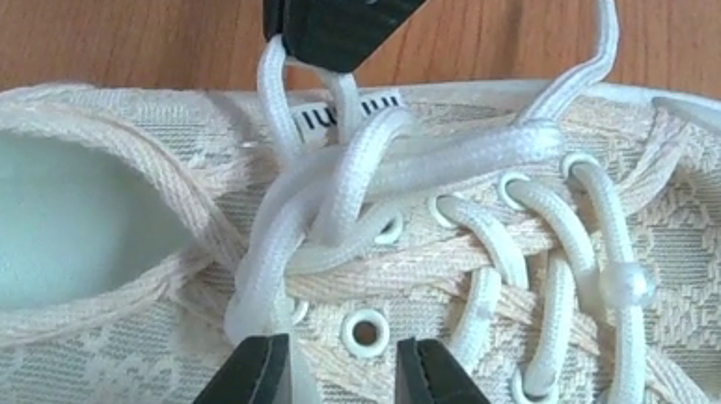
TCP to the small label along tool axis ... 2 in
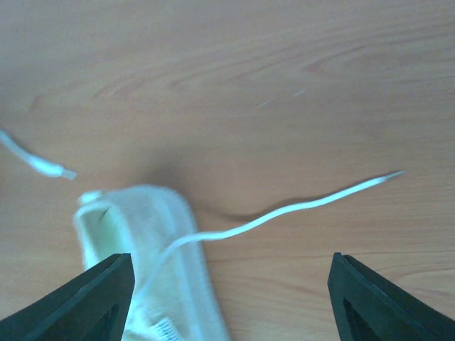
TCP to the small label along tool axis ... 2 in
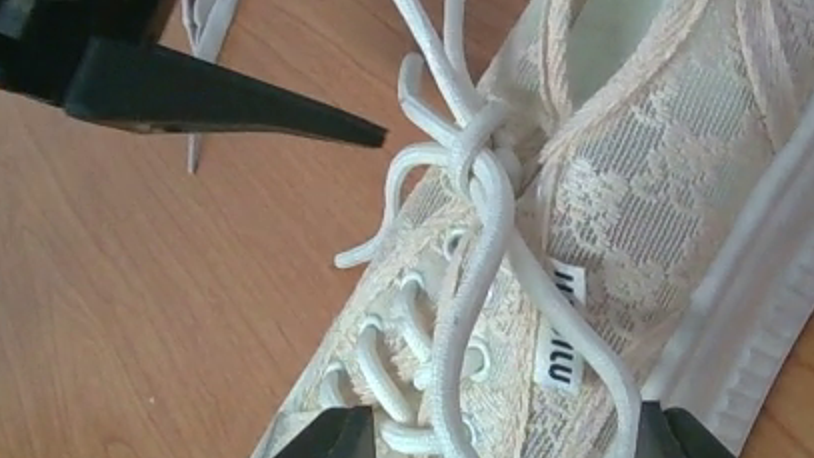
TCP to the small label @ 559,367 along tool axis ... 2 in
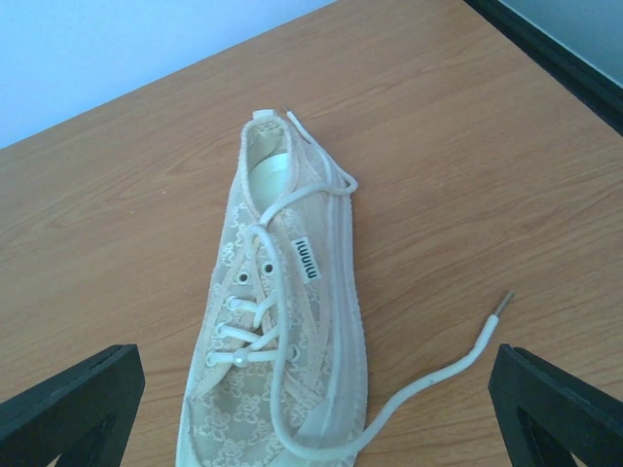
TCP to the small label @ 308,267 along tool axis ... 4 in
